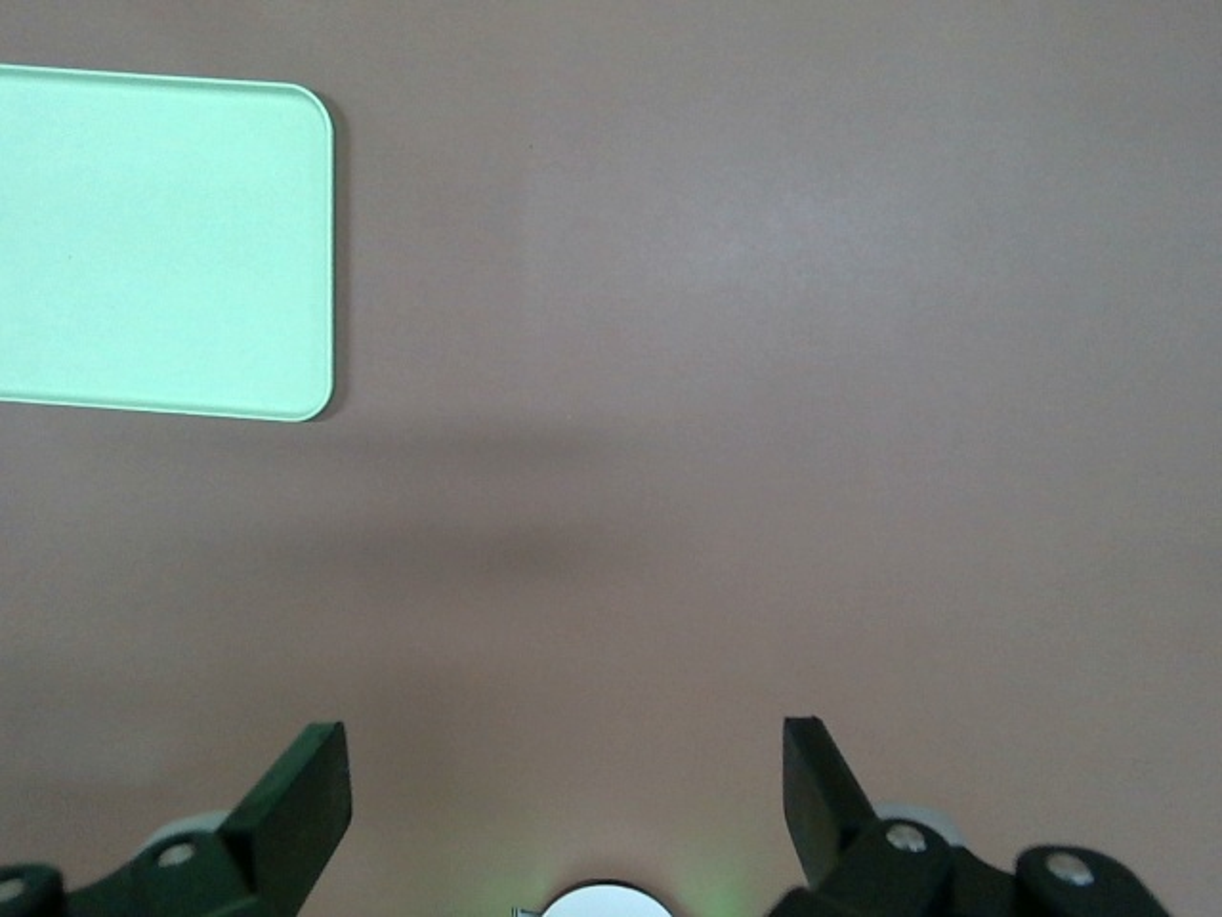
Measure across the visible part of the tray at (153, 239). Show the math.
Actual size ≈ 26.8 cm
Edges: (164, 411), (169, 77)
Size in the image = √((169 - 164)² + (411 - 77)²) = 334 px
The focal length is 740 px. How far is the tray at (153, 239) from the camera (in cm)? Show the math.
Distance from the camera = focal length × actual size / size in the image = 740 × 26.8 / 334 = 59.4 cm
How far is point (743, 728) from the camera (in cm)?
65.9
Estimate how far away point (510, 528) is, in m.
0.635
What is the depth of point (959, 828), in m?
0.667
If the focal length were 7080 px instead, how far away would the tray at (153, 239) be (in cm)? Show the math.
Distance from the camera = focal length × actual size / size in the image = 7080 × 26.8 / 334 = 568.1 cm
